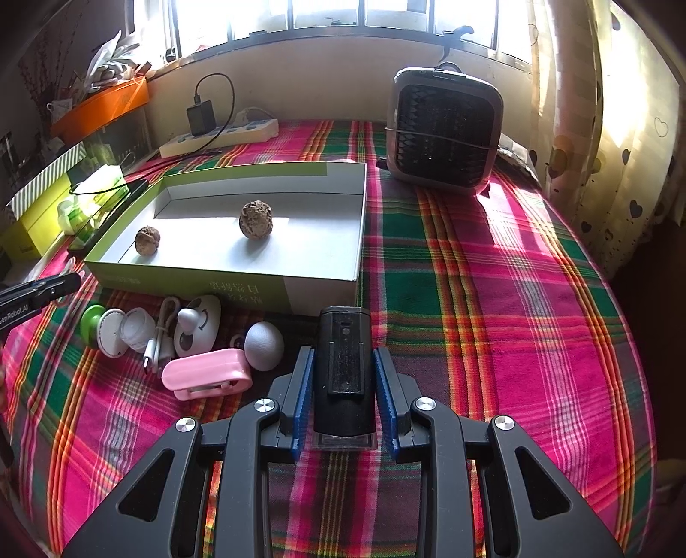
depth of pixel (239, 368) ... 118 millimetres
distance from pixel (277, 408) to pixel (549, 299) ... 210 millimetres
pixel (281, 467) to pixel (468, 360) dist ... 117 millimetres
